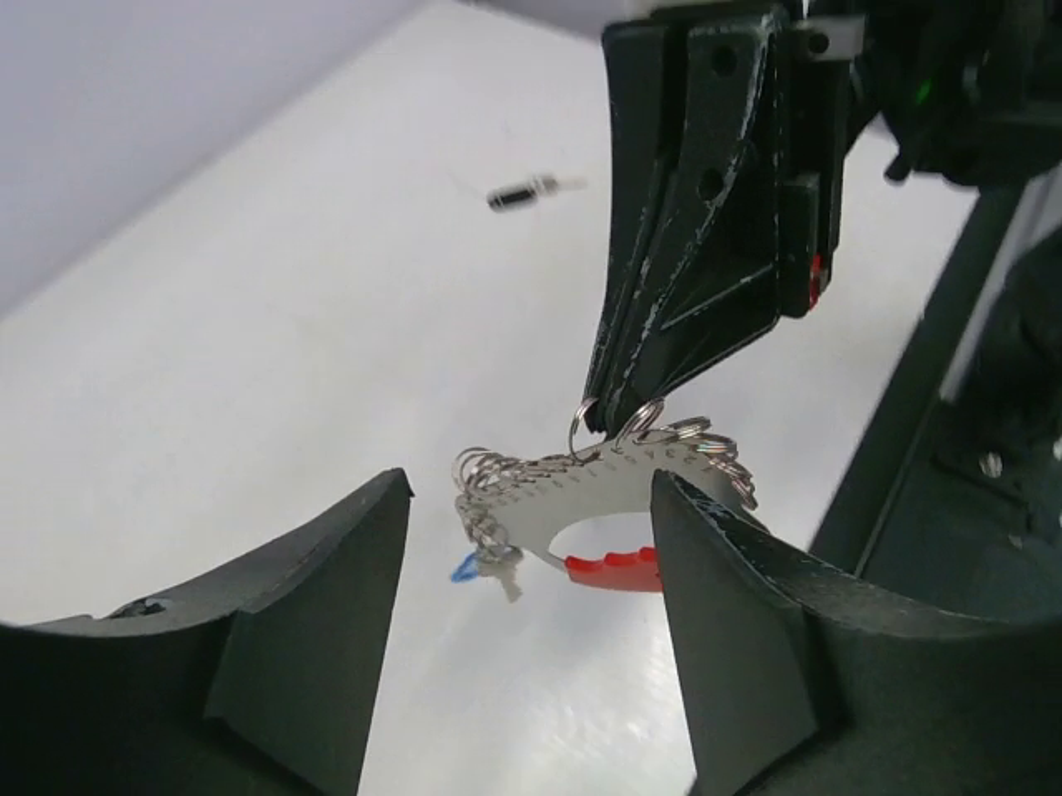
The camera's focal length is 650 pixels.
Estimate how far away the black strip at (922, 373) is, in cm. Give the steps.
Real span ≈ 3.3 cm
Edges: (900, 363), (940, 382)
Span in pixels = √((940 - 900)² + (382 - 363)²) = 44 px
Depth = focal length · real span / span in pixels = 650 · 3.3 / 44 = 48.8 cm
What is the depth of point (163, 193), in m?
0.67
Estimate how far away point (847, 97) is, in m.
0.19
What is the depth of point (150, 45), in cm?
59.4
